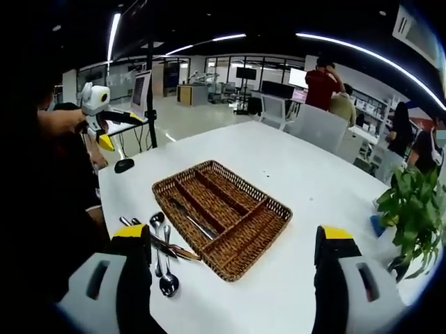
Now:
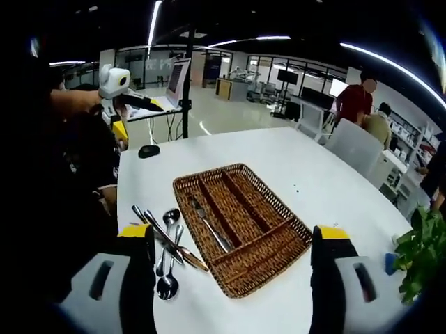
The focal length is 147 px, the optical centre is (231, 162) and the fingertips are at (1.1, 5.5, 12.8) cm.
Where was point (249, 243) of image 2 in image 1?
[232, 227]
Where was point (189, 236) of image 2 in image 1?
[176, 233]
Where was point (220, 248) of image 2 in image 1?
[207, 238]
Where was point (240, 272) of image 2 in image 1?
[231, 256]
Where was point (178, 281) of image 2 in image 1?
[177, 276]
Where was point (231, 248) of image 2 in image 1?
[216, 235]
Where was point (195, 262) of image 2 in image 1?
[188, 255]
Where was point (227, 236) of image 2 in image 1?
[211, 226]
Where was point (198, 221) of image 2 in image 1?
[182, 219]
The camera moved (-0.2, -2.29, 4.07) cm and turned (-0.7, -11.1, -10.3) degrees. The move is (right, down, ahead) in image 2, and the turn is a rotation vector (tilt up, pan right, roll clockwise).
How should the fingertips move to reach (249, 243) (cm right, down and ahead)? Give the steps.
In image 1: (232, 227)
Lens distortion: too large to triangulate
Estimated depth ≈ 28.3 cm
Right of the camera ≈ 4.1 cm
Down from the camera ≈ 17.7 cm
From the fingertips = (right, down, depth) - fingertips = (4.1, 17.7, 28.3) - (1.1, 5.5, 12.8) = (3.0, 12.2, 15.5) cm
Between the fingers? no
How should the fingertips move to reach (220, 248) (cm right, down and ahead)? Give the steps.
In image 1: (207, 238)
Lens distortion: too large to triangulate
Estimated depth ≈ 30.4 cm
Right of the camera ≈ -2.5 cm
Down from the camera ≈ 20.1 cm
From the fingertips = (right, down, depth) - fingertips = (-2.5, 20.1, 30.4) - (1.1, 5.5, 12.8) = (-3.6, 14.6, 17.6) cm
Between the fingers? no
